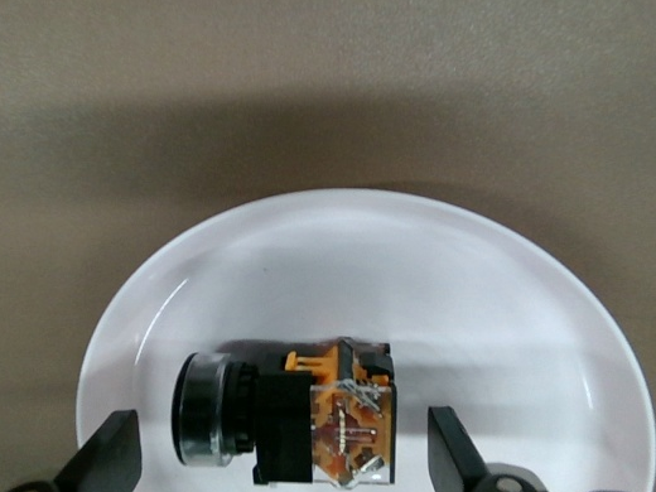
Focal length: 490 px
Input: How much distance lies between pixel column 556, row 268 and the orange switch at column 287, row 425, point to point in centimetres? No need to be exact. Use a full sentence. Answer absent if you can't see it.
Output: Pixel column 556, row 268 and the orange switch at column 287, row 425 are 9cm apart.
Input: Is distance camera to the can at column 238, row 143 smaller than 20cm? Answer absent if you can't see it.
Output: absent
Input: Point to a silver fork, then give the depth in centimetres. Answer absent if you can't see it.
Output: absent
